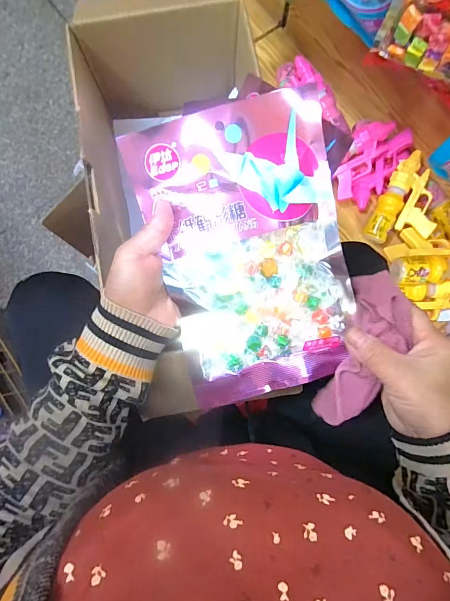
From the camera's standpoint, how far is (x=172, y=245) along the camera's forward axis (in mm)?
311

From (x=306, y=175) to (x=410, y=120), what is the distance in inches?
23.49

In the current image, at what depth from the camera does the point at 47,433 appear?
0.946 feet

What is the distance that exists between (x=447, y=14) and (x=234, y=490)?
55.7cm

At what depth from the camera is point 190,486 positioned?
20.8cm

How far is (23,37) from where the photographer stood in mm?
1002

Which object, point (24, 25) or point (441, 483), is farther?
point (24, 25)

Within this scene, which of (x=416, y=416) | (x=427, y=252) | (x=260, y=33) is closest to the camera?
(x=416, y=416)

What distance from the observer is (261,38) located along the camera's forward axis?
0.876 meters

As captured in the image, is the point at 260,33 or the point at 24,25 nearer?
the point at 260,33

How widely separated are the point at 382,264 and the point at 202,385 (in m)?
0.611

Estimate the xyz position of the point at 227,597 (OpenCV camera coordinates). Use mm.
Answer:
(1, 136, 167)

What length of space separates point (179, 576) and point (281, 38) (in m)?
1.043

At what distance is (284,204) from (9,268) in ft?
2.789

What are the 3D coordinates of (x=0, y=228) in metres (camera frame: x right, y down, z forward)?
(-0.571, -0.183, 0.930)

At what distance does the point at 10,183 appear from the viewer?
94.7 cm

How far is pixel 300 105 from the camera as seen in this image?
0.297 meters

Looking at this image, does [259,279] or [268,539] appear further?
[259,279]

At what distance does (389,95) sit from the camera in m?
0.766

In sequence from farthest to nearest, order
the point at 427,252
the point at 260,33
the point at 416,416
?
the point at 260,33 > the point at 427,252 > the point at 416,416

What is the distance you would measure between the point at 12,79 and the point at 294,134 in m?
1.042

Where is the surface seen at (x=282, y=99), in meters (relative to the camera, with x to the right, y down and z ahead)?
(0.046, -0.162, 0.296)

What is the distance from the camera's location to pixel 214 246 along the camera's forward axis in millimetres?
315
